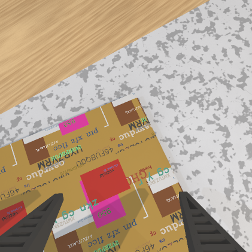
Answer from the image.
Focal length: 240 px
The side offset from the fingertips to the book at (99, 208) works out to 0.018 meters left.
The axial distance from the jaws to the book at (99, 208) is 0.016 meters.
